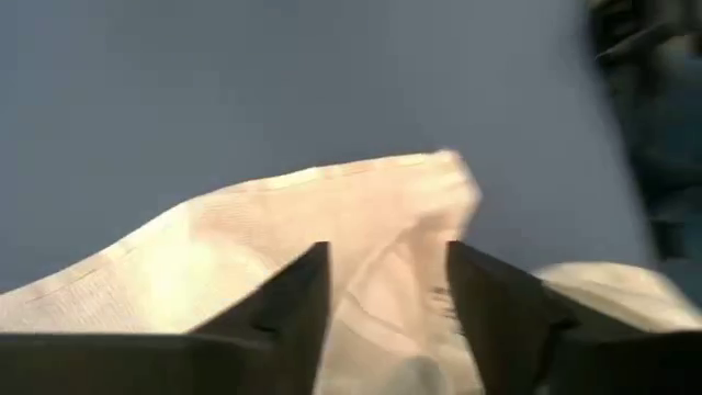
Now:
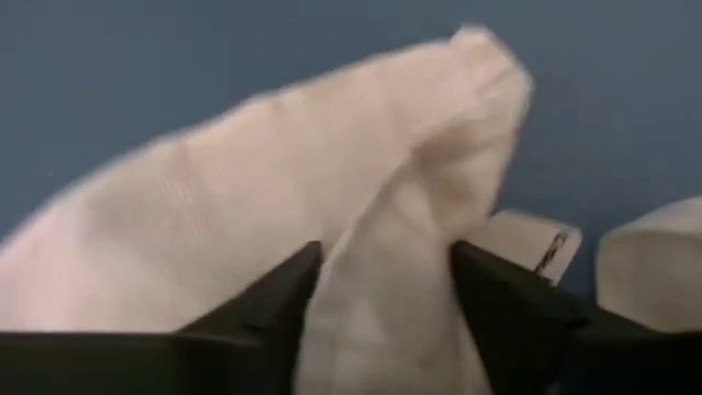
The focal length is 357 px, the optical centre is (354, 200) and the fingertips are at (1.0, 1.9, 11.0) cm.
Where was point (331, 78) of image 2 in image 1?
[360, 163]
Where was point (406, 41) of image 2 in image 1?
[403, 150]
